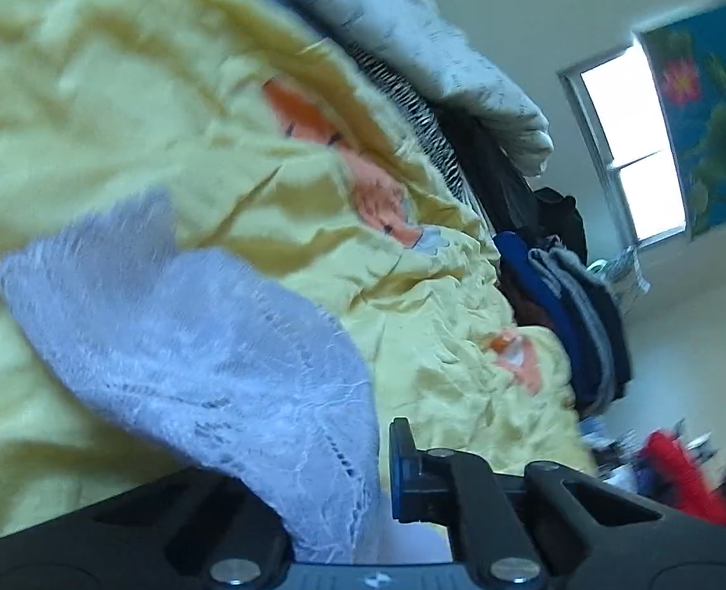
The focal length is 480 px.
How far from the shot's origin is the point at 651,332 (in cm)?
250.2

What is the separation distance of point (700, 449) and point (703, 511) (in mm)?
726

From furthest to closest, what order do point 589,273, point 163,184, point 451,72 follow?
point 451,72 > point 589,273 > point 163,184

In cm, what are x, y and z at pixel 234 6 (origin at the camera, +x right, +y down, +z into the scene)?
(-7.6, -16.9, 23.6)

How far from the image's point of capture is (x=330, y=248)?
25.1cm

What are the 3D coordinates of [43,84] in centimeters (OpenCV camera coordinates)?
(-10.0, -6.7, 11.4)

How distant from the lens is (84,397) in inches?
3.46

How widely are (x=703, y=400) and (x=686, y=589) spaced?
270.4 centimetres

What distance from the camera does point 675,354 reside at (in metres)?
2.315

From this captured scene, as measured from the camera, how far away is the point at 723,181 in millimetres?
1867

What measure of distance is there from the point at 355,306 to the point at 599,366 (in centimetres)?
50.7

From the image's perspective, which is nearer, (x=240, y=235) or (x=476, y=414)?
(x=240, y=235)

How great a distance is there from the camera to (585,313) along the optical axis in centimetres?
63.1

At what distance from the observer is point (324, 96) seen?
0.310m

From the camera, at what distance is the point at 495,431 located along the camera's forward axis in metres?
0.322

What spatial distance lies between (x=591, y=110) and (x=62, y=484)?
2.153 m

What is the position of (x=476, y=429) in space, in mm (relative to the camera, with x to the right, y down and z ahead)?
(71, 84, 284)

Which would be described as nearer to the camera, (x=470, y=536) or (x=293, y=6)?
(x=470, y=536)

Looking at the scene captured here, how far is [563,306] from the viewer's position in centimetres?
64.6

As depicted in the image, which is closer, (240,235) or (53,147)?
(53,147)

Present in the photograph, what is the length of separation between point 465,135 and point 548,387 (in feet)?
1.497

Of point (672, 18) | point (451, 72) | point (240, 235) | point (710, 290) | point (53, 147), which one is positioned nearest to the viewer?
point (53, 147)

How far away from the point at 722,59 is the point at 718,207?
2.759 ft
